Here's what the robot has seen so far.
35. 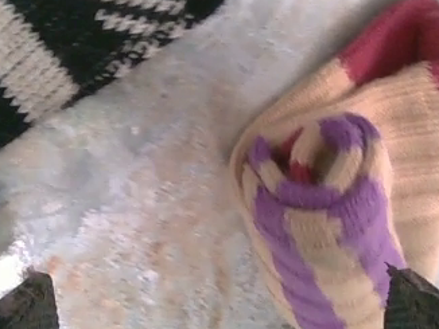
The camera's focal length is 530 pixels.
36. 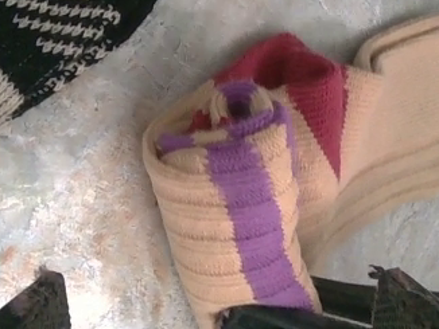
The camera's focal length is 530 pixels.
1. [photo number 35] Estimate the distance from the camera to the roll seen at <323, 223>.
About 11.1 centimetres
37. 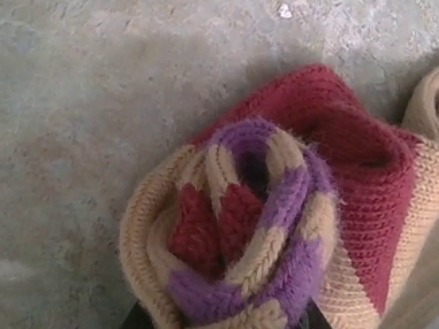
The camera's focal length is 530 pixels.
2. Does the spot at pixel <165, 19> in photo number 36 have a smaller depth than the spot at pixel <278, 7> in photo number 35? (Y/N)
N
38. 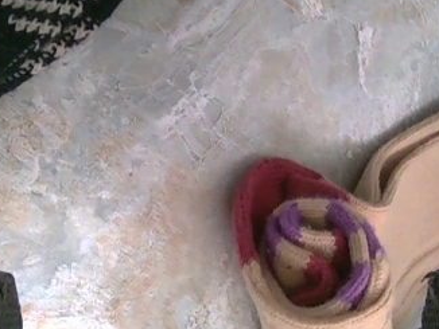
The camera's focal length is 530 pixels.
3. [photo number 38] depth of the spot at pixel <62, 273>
About 14.2 centimetres
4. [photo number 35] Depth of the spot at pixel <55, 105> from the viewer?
About 9.3 centimetres
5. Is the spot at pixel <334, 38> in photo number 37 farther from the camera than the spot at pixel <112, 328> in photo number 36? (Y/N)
N
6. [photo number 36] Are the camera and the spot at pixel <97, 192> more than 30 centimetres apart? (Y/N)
N
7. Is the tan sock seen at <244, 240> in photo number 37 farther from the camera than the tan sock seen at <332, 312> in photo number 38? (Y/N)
N
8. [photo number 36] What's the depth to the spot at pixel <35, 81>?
About 12.1 centimetres
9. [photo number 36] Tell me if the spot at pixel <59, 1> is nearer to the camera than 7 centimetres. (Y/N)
N
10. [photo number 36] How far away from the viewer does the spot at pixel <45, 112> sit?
About 13.5 centimetres
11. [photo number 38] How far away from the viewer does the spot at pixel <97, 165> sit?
About 14.0 centimetres
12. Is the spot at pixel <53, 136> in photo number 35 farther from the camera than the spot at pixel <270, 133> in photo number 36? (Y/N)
N
